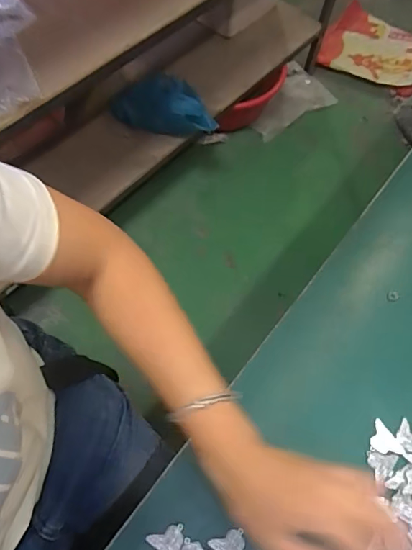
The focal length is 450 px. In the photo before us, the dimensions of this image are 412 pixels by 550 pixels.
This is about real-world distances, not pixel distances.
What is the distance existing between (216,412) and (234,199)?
3.592 feet

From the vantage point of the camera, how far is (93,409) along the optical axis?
1.680 feet

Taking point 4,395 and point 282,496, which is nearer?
point 4,395

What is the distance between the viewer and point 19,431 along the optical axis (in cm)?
28.0

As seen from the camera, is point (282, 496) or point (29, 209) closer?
point (29, 209)

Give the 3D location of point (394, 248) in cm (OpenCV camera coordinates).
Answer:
(23.3, -3.3, 56.1)

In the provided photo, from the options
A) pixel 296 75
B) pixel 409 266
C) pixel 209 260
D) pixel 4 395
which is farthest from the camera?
pixel 296 75

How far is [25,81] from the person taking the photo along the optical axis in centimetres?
72.2

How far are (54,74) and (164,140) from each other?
0.359 meters

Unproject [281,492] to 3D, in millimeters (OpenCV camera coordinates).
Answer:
(55, 161, 335)

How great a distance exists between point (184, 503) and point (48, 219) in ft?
0.894

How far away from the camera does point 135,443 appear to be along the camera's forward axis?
21.13 inches

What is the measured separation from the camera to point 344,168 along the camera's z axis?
146.9 centimetres

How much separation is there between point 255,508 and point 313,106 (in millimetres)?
1557

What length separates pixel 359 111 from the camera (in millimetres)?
1616

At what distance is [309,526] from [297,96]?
1562 millimetres

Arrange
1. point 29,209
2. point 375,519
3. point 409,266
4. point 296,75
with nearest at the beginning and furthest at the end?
point 29,209
point 375,519
point 409,266
point 296,75

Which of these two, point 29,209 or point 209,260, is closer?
point 29,209

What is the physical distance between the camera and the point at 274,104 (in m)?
1.669

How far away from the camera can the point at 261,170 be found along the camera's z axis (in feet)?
4.775

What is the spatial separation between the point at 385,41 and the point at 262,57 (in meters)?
0.622

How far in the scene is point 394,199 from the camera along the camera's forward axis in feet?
1.921

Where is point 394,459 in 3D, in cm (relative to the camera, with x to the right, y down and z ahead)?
(17.8, 17.4, 43.1)
